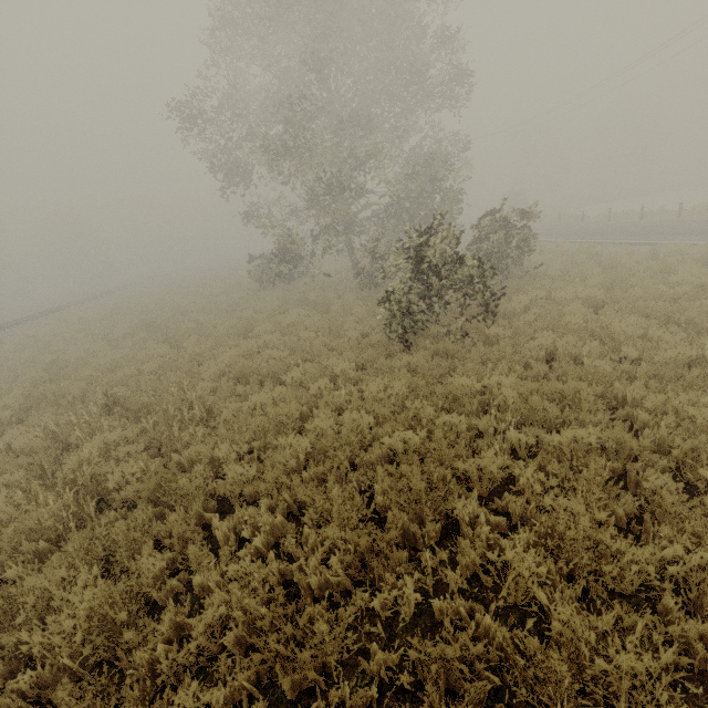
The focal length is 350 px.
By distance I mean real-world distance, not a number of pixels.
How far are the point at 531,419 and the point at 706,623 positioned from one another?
3.25m

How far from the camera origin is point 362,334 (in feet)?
37.8

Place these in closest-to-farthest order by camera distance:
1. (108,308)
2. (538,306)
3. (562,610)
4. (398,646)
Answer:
(562,610), (398,646), (538,306), (108,308)

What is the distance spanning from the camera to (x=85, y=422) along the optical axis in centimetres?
810

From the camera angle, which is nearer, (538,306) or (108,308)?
(538,306)

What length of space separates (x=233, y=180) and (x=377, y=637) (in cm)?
2236

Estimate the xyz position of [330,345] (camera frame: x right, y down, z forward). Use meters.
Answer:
(-0.71, -0.25, 10.61)

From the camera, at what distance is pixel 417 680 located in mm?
2984

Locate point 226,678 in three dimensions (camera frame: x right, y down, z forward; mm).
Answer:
(-1169, 2970, 3238)

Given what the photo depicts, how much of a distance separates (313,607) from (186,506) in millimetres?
2600

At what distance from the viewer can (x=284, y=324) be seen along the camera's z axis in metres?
13.7

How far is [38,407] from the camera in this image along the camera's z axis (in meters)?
9.76

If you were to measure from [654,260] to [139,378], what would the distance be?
62.3ft

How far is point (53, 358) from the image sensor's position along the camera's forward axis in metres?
15.3

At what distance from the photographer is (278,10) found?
15609mm

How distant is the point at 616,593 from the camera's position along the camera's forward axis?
335cm

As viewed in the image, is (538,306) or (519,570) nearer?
(519,570)

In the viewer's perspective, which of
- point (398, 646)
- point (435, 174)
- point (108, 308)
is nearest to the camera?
point (398, 646)

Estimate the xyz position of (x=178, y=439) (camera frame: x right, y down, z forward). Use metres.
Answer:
(-3.34, 1.63, 6.75)

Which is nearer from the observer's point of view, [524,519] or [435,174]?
[524,519]

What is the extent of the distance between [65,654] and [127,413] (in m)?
5.65

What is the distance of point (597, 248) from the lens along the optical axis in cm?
1834
